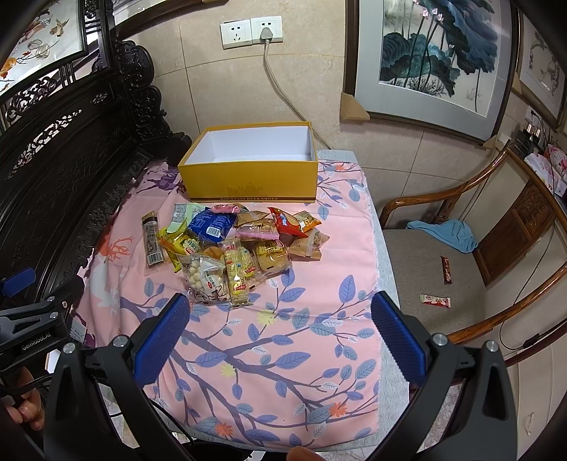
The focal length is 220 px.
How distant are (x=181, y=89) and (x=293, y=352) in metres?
0.769

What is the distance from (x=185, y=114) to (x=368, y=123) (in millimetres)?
615

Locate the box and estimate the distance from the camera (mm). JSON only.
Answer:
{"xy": [251, 177], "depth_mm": 471}

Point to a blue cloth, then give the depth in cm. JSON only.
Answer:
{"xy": [450, 232], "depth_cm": 72.4}

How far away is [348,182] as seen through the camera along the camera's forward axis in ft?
1.877

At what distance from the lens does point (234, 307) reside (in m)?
0.362

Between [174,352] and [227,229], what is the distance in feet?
0.906

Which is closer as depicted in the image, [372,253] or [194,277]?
[194,277]

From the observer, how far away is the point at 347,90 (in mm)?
507

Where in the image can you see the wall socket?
[268,30]

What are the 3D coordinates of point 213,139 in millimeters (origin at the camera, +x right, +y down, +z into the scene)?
(-216, -295, 630)

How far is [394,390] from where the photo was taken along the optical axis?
24.9cm

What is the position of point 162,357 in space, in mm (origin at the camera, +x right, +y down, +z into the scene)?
(-54, 57, 76)

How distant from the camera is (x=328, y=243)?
447 mm

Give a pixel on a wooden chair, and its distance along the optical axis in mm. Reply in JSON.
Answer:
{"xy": [460, 269], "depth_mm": 625}

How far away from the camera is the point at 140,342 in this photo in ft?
0.216

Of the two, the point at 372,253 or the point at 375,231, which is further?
the point at 375,231

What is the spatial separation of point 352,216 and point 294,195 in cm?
14.5

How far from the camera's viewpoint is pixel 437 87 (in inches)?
17.20

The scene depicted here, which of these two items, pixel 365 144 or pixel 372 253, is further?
pixel 365 144

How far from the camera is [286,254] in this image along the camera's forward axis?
39.0cm
